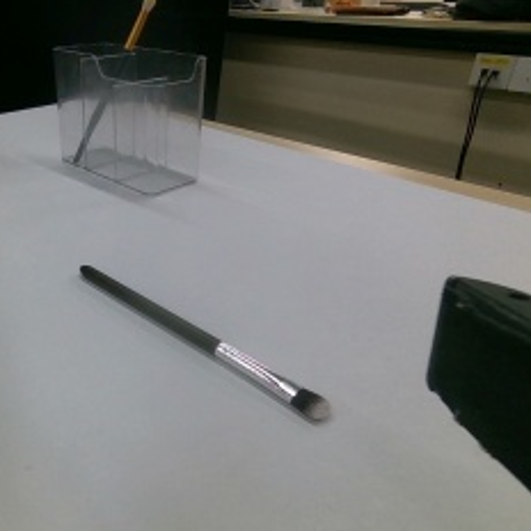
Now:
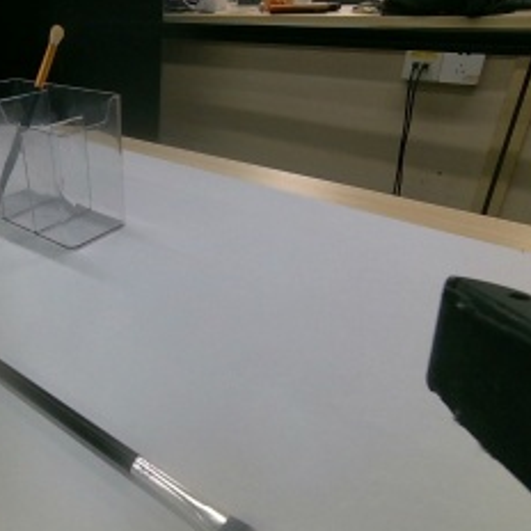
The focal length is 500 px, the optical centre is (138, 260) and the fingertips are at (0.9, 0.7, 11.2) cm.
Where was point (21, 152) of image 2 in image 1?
[110, 105]
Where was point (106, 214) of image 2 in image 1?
[180, 171]
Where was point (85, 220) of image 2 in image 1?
[161, 175]
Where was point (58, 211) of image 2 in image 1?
[136, 166]
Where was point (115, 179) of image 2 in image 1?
[192, 138]
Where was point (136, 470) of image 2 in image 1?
[219, 352]
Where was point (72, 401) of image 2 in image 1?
[159, 301]
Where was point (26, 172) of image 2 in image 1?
[108, 130]
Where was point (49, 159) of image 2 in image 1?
[132, 115]
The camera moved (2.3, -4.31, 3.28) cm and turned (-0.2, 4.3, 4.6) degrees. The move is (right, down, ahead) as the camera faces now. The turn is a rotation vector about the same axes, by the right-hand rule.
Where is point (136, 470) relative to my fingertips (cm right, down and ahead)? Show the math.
Match in image 1: (219, 352)
Lens distortion: small
Corrected for the turn = (219, 352) rotated by (0.2, -4.3, -4.6) degrees = (188, 344)
Parallax in y = 344 - 470 = -126 px
Pixels from centre = 344 - 260 = 84 px
Depth = (focal length × move down - pixels from centre × move ahead) / parallax = (500 × (-4.31) - 84 × 3.28) / (-126) = (-2155 - 275.52) / (-126) = -2430.52 / (-126) = 19.3 cm
Right of the camera = (x - centre x) × depth / focal length = (136 - 138) × 19.3 / 500 = -0.1 cm
Down from the camera = (y - centre y) × depth / focal length = (470 - 260) × 19.3 / 500 = 8.1 cm
From the fingertips = (right, down, depth) - fingertips = (-0.1, 8.1, 19.3) - (0.9, 0.7, 11.2) = (-1.0, 7.4, 8.1) cm
If I closed now, would that point be between the fingertips? no
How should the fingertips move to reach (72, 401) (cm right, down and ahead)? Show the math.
Match in image 1: (159, 301)
Lens distortion: small
Corrected for the turn = (159, 301) rotated by (0.2, -4.3, -4.6) degrees = (125, 299)
Parallax in y = 299 - 401 = -102 px
Pixels from centre = 299 - 260 = 39 px
Depth = (focal length × move down - pixels from centre × move ahead) / parallax = (500 × (-4.31) - 39 × 3.28) / (-102) = (-2155 - 127.92) / (-102) = -2282.92 / (-102) = 22.4 cm
Right of the camera = (x - centre x) × depth / focal length = (72 - 138) × 22.4 / 500 = -3.0 cm
Down from the camera = (y - centre y) × depth / focal length = (401 - 260) × 22.4 / 500 = 6.3 cm
From the fingertips = (right, down, depth) - fingertips = (-3.0, 6.3, 22.4) - (0.9, 0.7, 11.2) = (-3.9, 5.6, 11.2) cm
If I closed now, would that point be between the fingertips? no
